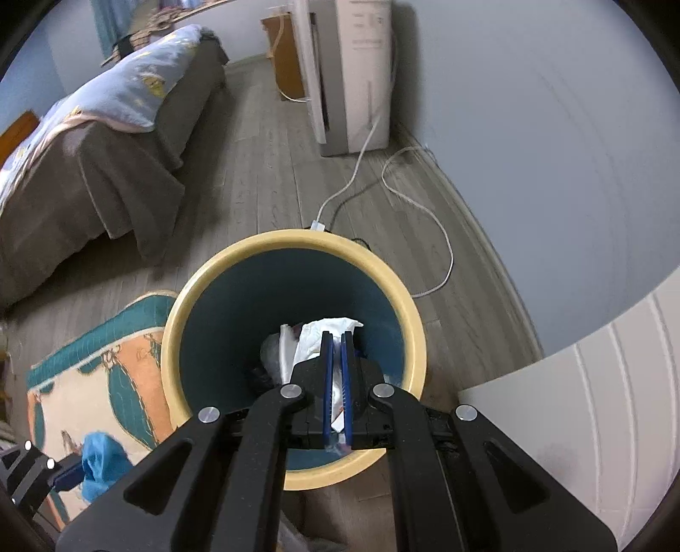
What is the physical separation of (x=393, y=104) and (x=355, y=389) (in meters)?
0.917

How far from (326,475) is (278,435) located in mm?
158

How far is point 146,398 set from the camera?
0.222 metres

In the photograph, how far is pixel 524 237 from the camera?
1.230ft

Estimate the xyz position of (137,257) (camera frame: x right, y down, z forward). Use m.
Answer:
(-0.631, -0.063, 0.654)

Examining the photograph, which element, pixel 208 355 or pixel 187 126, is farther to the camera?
pixel 187 126

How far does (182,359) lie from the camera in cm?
23.0

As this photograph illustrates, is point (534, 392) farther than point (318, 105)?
No

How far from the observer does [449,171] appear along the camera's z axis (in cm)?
57.7

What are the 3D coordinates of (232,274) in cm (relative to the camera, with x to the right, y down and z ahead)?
(-11.8, -0.4, 28.3)

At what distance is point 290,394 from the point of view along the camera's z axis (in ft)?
0.249

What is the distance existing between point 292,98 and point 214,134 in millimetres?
447

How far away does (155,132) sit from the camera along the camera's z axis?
565 mm

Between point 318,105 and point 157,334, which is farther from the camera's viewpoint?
point 318,105

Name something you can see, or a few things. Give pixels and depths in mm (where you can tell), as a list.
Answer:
- white appliance (353, 73): 558 mm
- crumpled white tissue (318, 336)
- white panel (574, 403)
- loose cable (449, 245)
- blue paper (99, 467)

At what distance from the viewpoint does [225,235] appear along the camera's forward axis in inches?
25.87

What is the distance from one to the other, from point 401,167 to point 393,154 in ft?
0.240

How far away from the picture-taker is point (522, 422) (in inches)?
8.20
